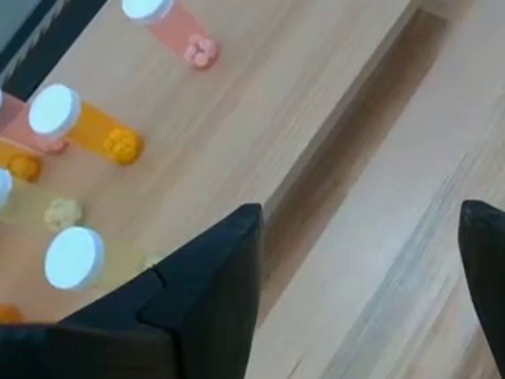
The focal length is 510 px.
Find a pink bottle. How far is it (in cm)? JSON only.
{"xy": [153, 7], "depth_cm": 25.7}
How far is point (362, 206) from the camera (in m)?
0.298
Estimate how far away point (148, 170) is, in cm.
29.9
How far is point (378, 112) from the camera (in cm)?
31.6
